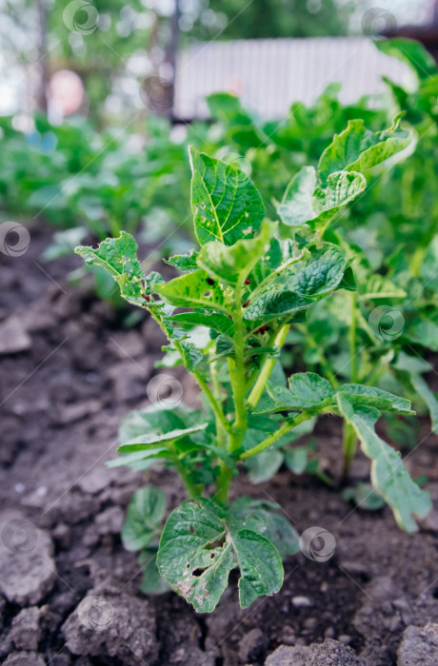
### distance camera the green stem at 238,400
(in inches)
approx. 18.4 in

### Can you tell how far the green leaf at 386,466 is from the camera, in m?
approx. 0.388 m

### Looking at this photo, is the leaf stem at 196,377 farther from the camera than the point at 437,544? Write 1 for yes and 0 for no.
0

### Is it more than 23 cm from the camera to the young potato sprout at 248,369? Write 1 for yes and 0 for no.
1

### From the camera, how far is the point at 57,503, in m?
approx. 0.628 m

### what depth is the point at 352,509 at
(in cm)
approx. 61.8 cm

